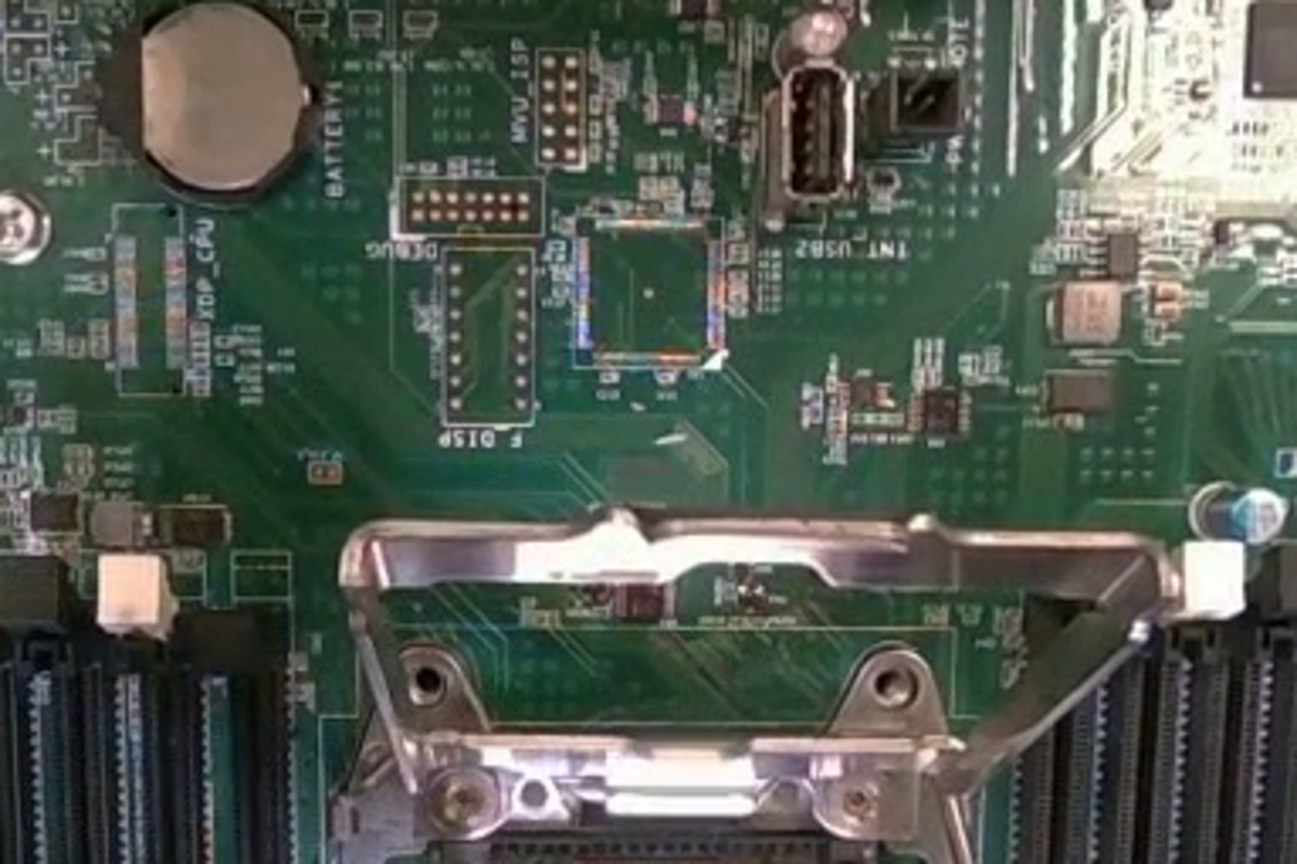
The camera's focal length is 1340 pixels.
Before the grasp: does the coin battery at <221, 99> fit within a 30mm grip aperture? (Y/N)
Y

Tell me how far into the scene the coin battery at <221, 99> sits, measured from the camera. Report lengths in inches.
5.7in

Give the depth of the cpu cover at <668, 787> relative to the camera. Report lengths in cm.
15.2cm

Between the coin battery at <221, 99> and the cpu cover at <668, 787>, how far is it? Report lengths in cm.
9.1cm

